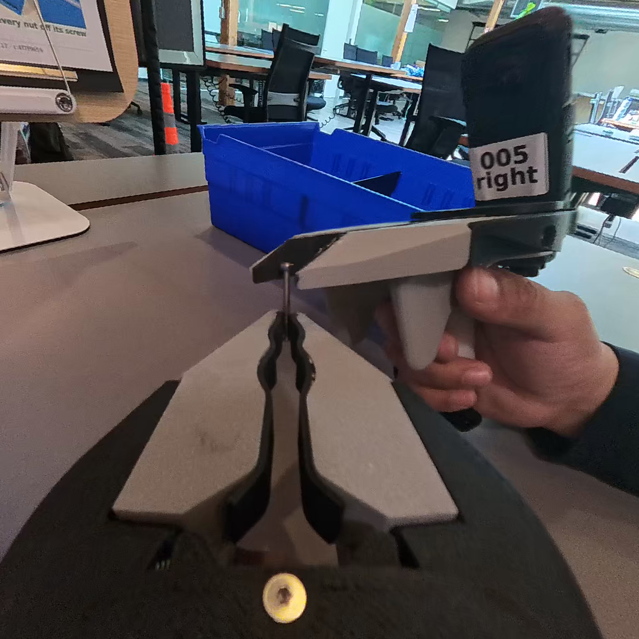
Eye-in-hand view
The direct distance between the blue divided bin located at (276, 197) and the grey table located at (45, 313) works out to 22.1 cm.
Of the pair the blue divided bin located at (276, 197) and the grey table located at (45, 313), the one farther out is the blue divided bin.
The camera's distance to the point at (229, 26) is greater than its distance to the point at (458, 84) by 283.1 cm.
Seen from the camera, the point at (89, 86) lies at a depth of 29.0 cm.
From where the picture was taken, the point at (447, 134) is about 226.1 cm away.
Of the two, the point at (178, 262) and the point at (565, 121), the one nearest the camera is the point at (565, 121).
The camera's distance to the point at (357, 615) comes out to 4.6 cm.
